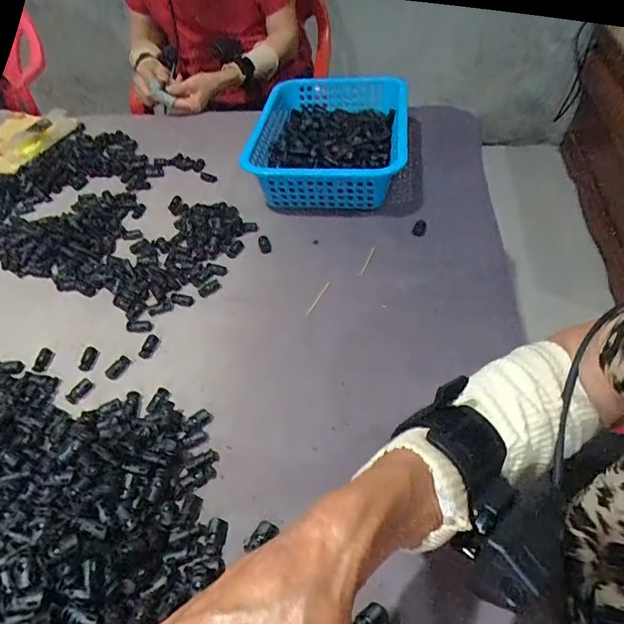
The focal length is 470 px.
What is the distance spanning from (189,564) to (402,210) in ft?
1.64

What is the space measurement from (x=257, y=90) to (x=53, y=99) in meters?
1.24

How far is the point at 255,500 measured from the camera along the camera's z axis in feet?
1.32

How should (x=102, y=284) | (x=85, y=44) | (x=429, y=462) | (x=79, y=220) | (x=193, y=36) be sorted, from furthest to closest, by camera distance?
1. (x=85, y=44)
2. (x=193, y=36)
3. (x=79, y=220)
4. (x=102, y=284)
5. (x=429, y=462)

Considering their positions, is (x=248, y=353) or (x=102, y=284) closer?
(x=248, y=353)

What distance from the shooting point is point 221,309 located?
1.837ft

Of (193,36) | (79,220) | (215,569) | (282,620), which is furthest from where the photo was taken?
(193,36)

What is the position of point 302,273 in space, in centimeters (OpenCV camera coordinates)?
(-1.2, -4.9, 60.2)

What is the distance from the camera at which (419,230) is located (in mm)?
630

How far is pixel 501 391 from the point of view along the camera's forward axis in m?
0.28

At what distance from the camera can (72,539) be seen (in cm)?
34.5

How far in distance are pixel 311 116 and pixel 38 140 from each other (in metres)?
0.49

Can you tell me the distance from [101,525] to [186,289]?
291 mm

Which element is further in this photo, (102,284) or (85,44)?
(85,44)

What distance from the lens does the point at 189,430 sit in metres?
0.45

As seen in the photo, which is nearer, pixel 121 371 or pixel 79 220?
pixel 121 371

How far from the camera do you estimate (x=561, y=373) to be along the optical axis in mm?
288

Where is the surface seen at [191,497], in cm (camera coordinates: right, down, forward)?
(-10.3, 15.9, 40.4)

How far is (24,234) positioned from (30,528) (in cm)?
46.1

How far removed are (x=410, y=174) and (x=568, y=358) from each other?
16.72 inches

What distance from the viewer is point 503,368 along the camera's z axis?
291mm

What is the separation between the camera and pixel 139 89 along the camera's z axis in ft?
3.10

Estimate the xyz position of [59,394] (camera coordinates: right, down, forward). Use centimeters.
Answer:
(-25.9, 8.5, 48.6)
